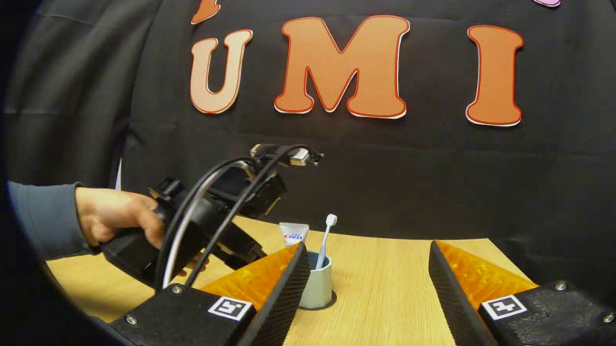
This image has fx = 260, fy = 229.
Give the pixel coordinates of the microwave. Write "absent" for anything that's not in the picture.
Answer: absent
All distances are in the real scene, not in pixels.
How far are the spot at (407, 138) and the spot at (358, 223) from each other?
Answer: 31.6 centimetres
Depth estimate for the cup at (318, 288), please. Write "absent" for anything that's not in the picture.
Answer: 37.8 centimetres
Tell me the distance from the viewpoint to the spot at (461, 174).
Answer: 56.4 centimetres
